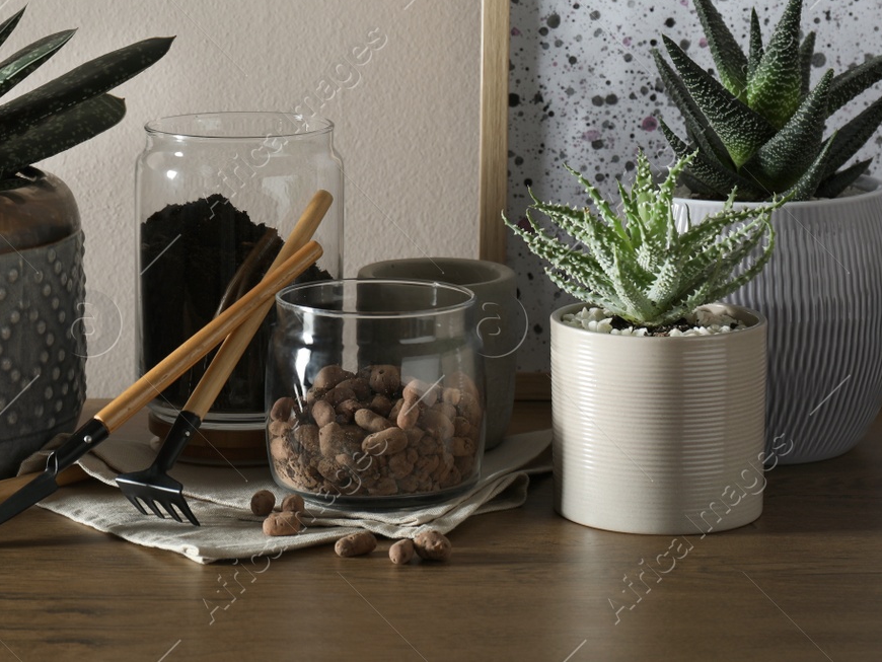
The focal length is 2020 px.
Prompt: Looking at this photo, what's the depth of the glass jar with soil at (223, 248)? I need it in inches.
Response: Approximately 40.7in

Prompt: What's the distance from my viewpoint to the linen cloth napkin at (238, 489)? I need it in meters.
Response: Approximately 0.978m

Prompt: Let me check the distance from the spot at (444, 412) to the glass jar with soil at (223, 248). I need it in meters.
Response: Approximately 0.162m

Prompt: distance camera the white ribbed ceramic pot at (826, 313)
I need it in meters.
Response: Approximately 0.988m

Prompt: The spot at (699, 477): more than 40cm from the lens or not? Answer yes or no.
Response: Yes

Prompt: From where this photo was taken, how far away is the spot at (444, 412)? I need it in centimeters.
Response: Approximately 93.1cm

